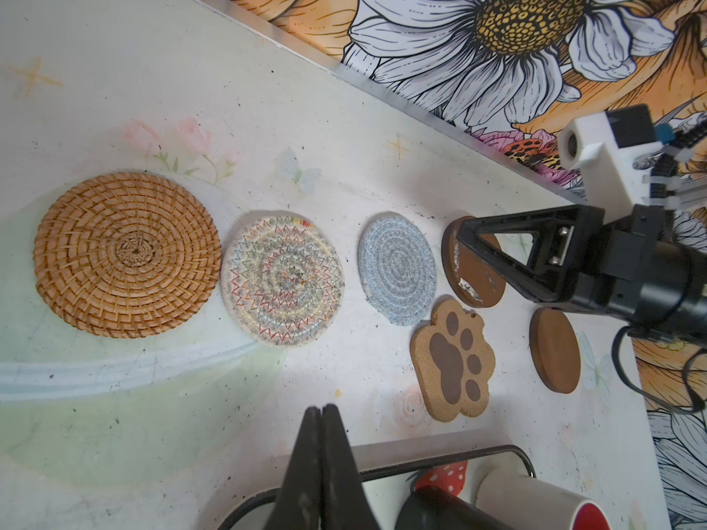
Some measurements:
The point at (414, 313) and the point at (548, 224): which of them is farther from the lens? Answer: point at (414, 313)
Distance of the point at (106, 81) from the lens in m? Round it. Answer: 0.20
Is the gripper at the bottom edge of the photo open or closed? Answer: Closed, or nearly so
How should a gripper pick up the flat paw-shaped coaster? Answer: Grip it gently by its edges
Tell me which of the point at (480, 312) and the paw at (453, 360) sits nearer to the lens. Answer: paw at (453, 360)
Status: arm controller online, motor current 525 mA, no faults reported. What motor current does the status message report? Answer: The status message reports a motor current of 525 mA.
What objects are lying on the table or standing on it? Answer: Round woven mats, brown wooden discs, a paw-shaped coaster, and cups in a rack or tray
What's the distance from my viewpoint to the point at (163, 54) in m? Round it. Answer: 0.22
